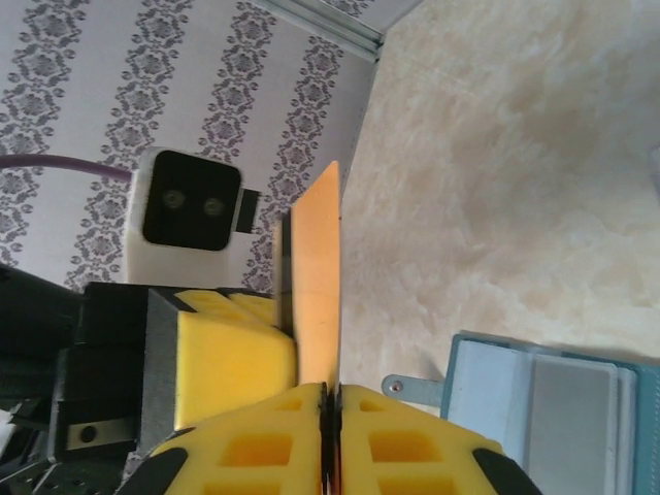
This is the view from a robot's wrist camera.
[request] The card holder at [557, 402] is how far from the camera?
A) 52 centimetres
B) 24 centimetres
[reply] B
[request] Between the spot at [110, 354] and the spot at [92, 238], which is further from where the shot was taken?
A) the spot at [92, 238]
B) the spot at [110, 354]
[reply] A
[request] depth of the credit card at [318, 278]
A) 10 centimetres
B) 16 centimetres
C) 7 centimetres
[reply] A
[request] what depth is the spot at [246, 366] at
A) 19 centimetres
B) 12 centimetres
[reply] B
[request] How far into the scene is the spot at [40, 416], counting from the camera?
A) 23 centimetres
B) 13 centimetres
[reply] A
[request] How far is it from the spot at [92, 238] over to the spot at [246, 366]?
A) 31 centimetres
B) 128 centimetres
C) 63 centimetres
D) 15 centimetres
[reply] C
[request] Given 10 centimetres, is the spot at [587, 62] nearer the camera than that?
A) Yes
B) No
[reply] B
